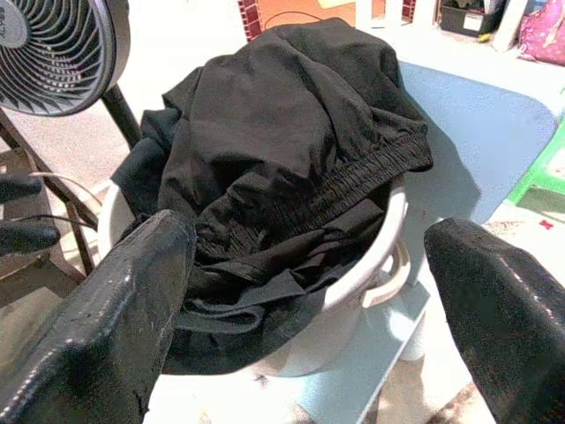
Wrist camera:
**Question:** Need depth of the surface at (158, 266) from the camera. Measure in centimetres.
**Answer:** About 7.6 centimetres.

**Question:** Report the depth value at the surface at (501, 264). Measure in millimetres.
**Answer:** It's 70 millimetres away.

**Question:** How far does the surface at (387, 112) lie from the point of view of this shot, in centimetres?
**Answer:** About 35.2 centimetres from the camera.

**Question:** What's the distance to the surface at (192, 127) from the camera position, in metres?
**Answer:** 0.363 metres, roughly.

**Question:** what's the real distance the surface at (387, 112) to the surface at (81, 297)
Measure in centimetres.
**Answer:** Around 33.9 centimetres, point to point.

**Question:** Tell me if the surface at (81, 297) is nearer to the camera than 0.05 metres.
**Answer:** No.

